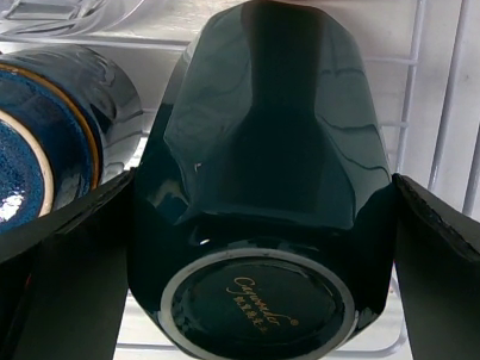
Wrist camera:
In the direction the gripper is pointing, how far off is the dish rack at x=472, y=29? Use cm. Round it.
Measured along the approach axis, the fingertips are short of the dish rack at x=472, y=29 by 10 cm.

Give the horizontal offset in the image from the fingertips to the dish rack at x=472, y=29. Use cm. Round it.
The TCP must translate sideways to align with the dish rack at x=472, y=29, by 9 cm to the right.

Is the pointing axis of your fingers within 4 cm of the small navy mug at x=14, y=134? (Y/N)
N

Check whether the teal mug at x=262, y=243 sits less than 2 cm away from the jaw tips. (Y/N)
N

